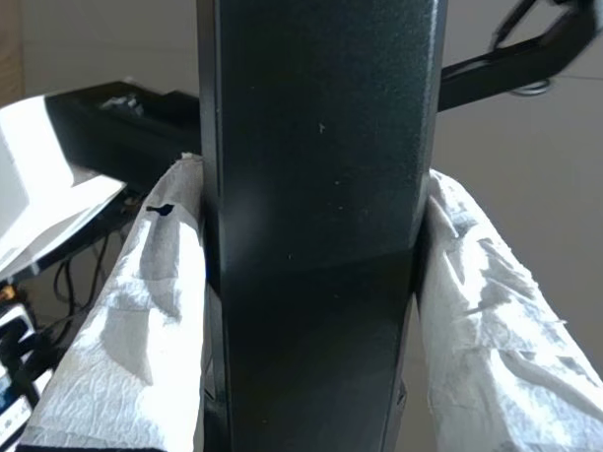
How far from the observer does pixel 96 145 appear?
36.0 centimetres

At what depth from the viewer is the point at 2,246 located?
0.389m

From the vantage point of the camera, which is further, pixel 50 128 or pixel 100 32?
pixel 100 32

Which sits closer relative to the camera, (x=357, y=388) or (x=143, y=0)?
(x=357, y=388)

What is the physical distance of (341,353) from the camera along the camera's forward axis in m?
0.142

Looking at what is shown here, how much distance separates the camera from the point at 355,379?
5.73 inches

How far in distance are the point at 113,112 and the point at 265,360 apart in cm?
26.7

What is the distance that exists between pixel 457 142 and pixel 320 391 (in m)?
0.930

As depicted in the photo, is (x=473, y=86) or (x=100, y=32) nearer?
(x=473, y=86)

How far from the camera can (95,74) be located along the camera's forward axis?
3.886ft

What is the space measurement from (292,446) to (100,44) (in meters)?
1.155

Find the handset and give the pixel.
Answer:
(316, 96)

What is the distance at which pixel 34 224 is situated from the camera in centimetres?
39.5

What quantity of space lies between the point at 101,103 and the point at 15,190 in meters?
0.073

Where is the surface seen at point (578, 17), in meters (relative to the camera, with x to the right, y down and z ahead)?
(0.117, -0.089, 0.280)

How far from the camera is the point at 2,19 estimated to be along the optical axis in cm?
116.5

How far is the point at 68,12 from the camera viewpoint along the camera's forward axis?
1179mm

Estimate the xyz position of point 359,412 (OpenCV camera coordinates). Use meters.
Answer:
(0.013, 0.043, 0.150)
